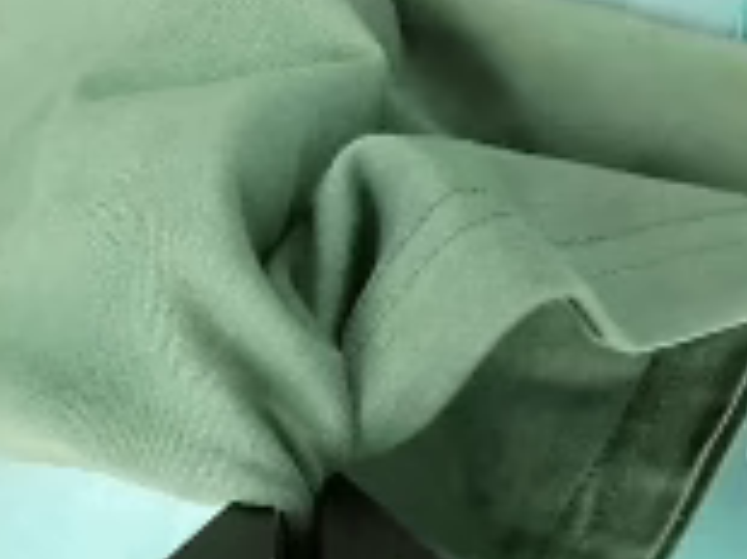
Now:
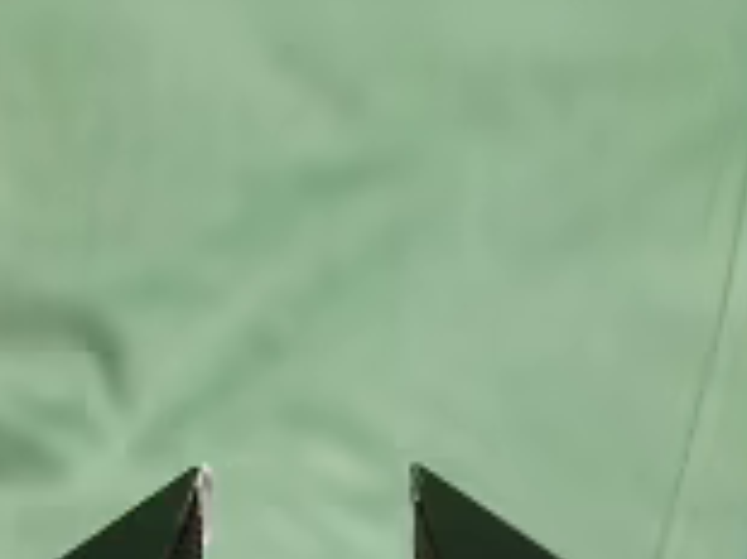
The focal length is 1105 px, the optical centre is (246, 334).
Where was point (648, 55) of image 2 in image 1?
out of view
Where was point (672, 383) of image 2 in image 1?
out of view
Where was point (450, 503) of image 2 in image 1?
on the gripper
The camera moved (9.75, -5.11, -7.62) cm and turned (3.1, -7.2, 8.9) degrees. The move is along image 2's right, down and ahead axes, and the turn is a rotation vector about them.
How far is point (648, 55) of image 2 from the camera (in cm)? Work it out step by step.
Match in image 1: out of view, so can't triangulate
Depth by eye ≈ 24.8 cm
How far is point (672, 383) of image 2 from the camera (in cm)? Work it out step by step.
Match in image 1: out of view, so can't triangulate
Depth by eye ≈ 26.8 cm
